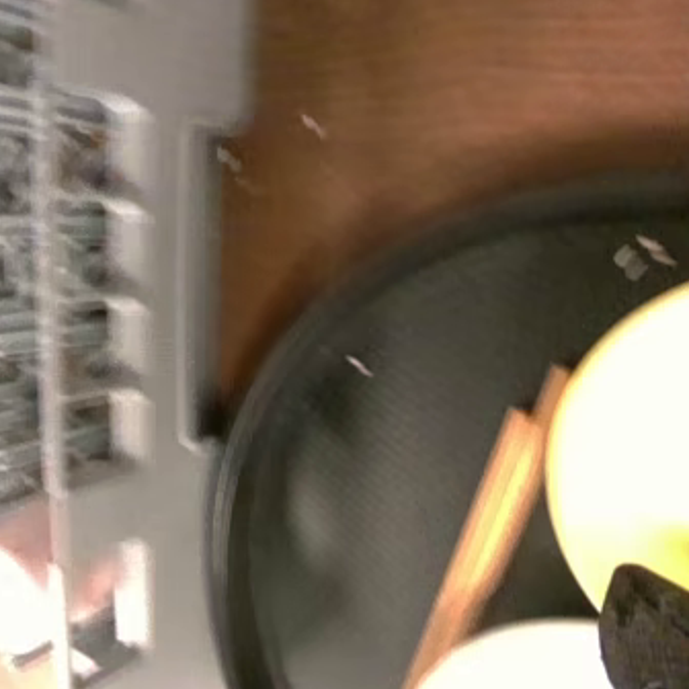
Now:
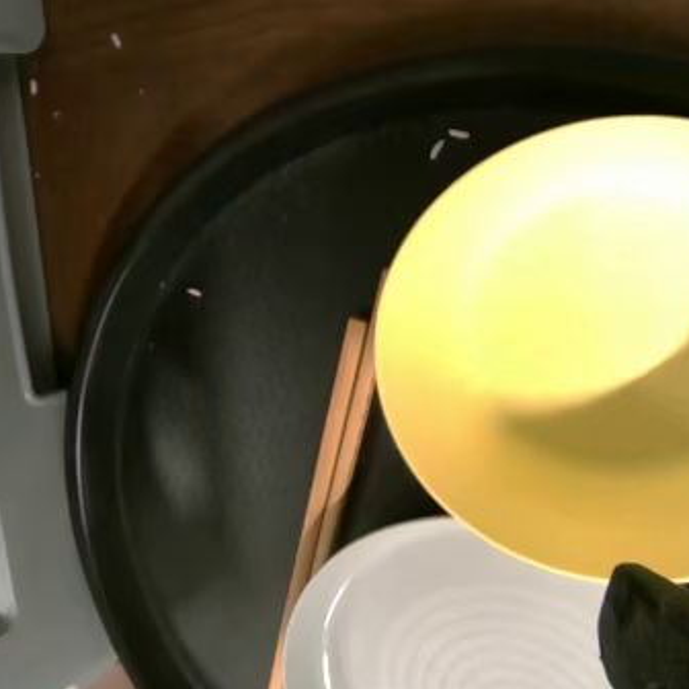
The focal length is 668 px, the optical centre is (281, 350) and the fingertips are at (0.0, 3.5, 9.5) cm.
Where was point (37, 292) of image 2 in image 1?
[202, 343]
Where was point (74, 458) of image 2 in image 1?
[215, 506]
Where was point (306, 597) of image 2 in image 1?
[432, 680]
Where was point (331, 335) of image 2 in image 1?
[489, 421]
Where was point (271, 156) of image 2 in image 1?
[452, 245]
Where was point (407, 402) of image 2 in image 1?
[577, 503]
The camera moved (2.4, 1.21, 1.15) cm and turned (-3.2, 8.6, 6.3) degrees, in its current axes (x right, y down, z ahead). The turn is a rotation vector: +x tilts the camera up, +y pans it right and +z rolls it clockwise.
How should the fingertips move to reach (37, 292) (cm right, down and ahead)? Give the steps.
In image 1: (202, 343)
Lens distortion: small
Corrected for the turn = (202, 343) rotated by (3.2, -8.6, -6.3) degrees = (95, 319)
Disparity in x = 95 - 37 = 58 px
Pixels from centre = 95 - 281 = -186 px
Depth = (focal length * move right - pixels from centre * move ahead) / disparity = (668 * 2.4 - (-186) * 1.15) / 58 = (1603.2 - (-213.9)) / 58 = 1817.1 / 58 = 31.3 cm
Right of the camera = (x - centre x) * depth / focal length = (37 - 281) * 31.3 / 668 = -11.4 cm
Down from the camera = (y - centre y) * depth / focal length = (292 - 350) * 31.3 / 668 = -2.7 cm
Offset = (right, down, depth) - fingertips = (-11.4, -2.7, 31.3) - (0.0, 3.5, 9.5) = (-11.4, -6.2, 21.8) cm
Between the fingers? no
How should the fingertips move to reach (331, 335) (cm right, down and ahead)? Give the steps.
In image 1: (489, 421)
Lens distortion: small
Corrected for the turn = (489, 421) rotated by (3.2, -8.6, -6.3) degrees = (387, 365)
Disparity in x = 387 - 331 = 56 px
Pixels from centre = 387 - 281 = 106 px
Depth = (focal length * move right - pixels from centre * move ahead) / disparity = (668 * 2.4 - 106 * 1.15) / 56 = (1603.2 - 121.9) / 56 = 1481.3 / 56 = 26.5 cm
Right of the camera = (x - centre x) * depth / focal length = (331 - 281) * 26.5 / 668 = 2.0 cm
Down from the camera = (y - centre y) * depth / focal length = (335 - 350) * 26.5 / 668 = -0.6 cm
Offset = (right, down, depth) - fingertips = (2.0, -0.6, 26.5) - (0.0, 3.5, 9.5) = (2.0, -4.1, 17.0) cm
Between the fingers? no
